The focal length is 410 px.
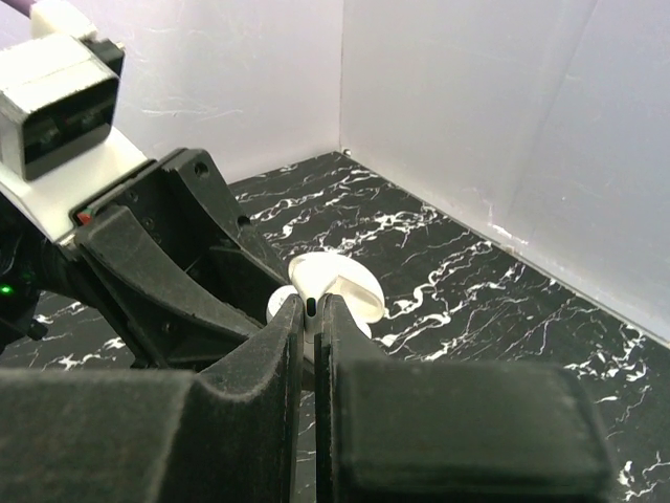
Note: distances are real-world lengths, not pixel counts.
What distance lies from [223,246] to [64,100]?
8.9 centimetres

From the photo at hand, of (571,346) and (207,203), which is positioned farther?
(571,346)

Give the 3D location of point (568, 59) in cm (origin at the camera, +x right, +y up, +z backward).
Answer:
(27.7, 23.2, -48.3)

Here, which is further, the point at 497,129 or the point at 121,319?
the point at 497,129

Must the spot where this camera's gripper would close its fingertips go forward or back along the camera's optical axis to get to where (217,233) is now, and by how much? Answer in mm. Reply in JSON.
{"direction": "forward", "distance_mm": 50}

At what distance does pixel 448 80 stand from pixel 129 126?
0.48 metres

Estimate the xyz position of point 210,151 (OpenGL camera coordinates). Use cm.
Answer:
(-21.6, 18.0, -71.0)

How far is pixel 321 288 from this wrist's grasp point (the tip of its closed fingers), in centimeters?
2.5

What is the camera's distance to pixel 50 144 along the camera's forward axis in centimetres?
15.2

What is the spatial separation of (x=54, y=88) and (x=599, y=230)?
0.58 meters

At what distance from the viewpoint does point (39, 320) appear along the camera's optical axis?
1.544ft

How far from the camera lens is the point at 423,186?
0.72 m

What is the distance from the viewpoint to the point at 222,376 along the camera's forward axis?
73mm

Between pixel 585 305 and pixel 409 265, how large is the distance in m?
0.23

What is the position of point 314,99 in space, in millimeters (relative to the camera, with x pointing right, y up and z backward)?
(-41, 299, -787)

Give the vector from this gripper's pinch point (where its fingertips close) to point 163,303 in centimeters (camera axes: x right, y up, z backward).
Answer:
(-6.2, -0.3, -1.9)

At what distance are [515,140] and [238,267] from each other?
500 millimetres

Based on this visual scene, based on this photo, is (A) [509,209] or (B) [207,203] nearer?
(B) [207,203]

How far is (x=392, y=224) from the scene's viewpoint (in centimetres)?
64.6

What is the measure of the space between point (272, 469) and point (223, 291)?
168 mm

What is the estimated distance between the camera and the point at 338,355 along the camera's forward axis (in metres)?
0.09

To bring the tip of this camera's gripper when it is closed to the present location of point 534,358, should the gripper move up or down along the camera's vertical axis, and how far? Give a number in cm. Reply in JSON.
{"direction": "down", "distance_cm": 9.7}

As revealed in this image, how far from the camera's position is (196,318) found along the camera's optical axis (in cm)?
17.4

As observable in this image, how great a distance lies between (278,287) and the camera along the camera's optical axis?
0.20 metres

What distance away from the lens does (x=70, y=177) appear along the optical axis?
171 mm

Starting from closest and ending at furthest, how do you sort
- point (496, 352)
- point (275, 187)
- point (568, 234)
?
point (496, 352)
point (568, 234)
point (275, 187)

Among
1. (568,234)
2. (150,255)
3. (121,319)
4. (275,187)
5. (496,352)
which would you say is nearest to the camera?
(150,255)
